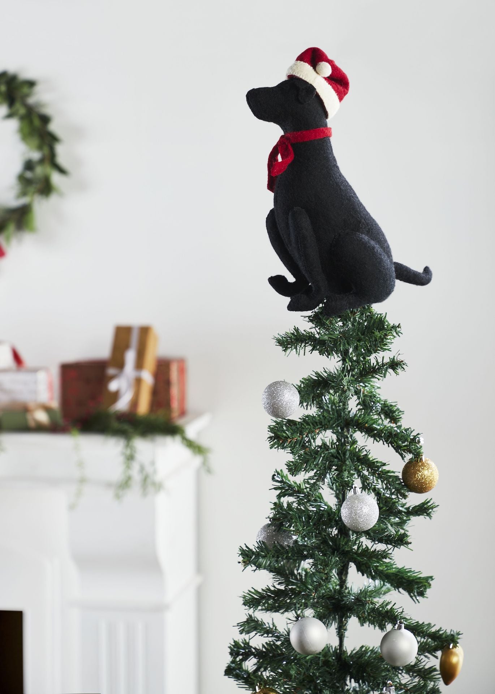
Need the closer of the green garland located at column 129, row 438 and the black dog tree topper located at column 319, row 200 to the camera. the black dog tree topper
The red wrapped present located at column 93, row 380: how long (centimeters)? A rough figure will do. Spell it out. twenty-five centimetres
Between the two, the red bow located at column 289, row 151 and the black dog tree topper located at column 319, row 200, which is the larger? the black dog tree topper
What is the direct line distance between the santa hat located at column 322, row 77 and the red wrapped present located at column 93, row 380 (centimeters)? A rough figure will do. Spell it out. eighty-eight centimetres
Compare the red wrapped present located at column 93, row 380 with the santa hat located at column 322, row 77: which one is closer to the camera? the santa hat
